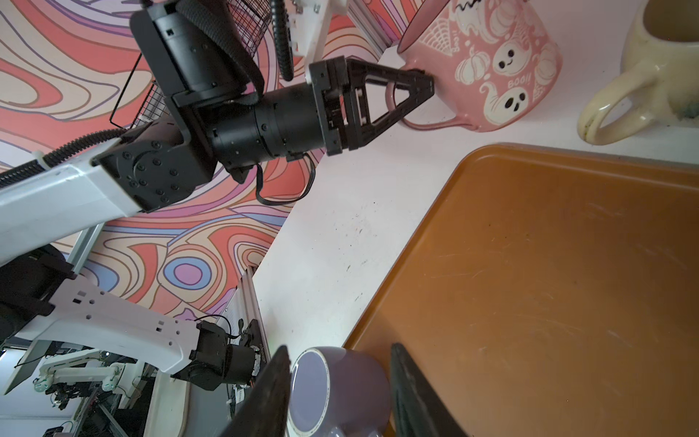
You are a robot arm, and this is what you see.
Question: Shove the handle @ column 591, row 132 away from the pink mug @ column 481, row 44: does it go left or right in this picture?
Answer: right

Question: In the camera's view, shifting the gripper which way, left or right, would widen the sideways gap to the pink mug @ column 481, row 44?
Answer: left

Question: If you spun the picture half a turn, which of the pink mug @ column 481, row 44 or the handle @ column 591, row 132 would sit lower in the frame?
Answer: the pink mug

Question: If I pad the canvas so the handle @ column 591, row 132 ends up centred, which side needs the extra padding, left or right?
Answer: right

